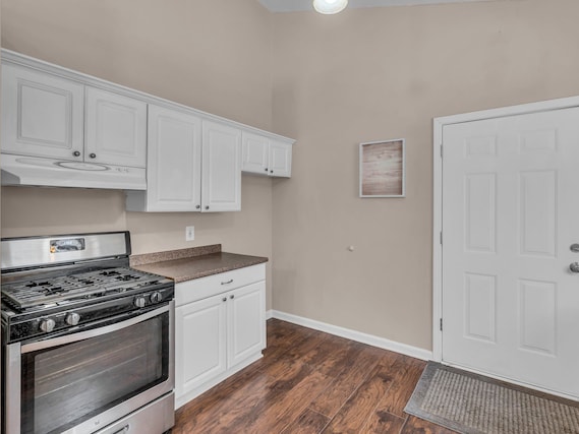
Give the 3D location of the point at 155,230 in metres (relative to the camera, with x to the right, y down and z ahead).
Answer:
(-1.10, 0.11, 2.62)

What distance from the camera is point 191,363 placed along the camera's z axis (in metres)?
2.20

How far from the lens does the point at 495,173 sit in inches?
98.7

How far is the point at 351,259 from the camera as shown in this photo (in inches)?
129

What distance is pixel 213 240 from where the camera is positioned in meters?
3.16

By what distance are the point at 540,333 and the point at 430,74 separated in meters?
2.26

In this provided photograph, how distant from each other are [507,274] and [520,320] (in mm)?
356

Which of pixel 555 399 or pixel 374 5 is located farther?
pixel 374 5

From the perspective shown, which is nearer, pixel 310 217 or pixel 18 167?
pixel 18 167

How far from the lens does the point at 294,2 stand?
339 cm

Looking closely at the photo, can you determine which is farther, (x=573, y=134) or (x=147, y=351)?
(x=573, y=134)

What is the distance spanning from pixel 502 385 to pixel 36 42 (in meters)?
3.99

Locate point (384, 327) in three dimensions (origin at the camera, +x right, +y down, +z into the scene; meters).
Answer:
(0.92, 1.07, 3.08)

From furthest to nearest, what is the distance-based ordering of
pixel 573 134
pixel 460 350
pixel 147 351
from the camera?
pixel 460 350 → pixel 573 134 → pixel 147 351

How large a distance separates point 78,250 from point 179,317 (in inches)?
31.1

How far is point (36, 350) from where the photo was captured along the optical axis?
141 cm

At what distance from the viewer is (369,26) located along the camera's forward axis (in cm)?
309

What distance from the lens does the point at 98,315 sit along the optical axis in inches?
63.4

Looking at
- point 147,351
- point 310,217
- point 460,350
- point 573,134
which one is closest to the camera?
point 147,351

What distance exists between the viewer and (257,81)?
3.63 metres

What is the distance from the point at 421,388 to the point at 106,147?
9.09 ft

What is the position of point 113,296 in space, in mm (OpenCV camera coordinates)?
(-921, 416, 1676)

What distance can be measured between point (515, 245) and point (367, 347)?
1.58 metres
